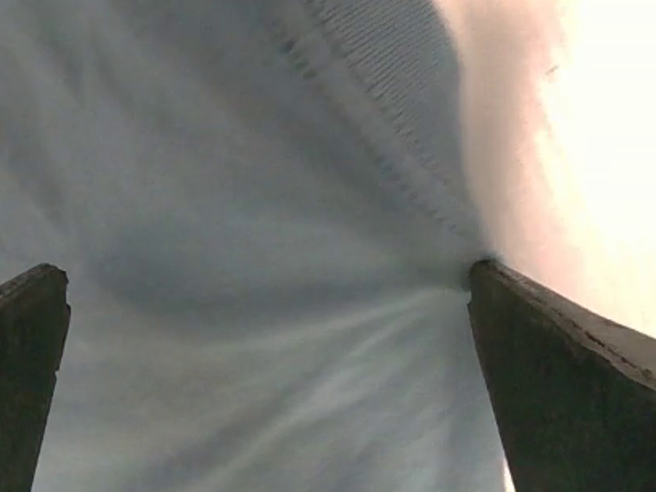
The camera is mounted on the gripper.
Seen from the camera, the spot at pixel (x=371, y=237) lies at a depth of 15.8 centimeters.
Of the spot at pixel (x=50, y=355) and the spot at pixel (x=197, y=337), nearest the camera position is the spot at pixel (x=50, y=355).
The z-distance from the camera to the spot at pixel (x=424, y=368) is 17.2 centimeters.
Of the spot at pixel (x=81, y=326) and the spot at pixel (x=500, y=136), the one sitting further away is the spot at pixel (x=81, y=326).
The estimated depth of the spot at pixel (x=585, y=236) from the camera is 15.4 centimeters.
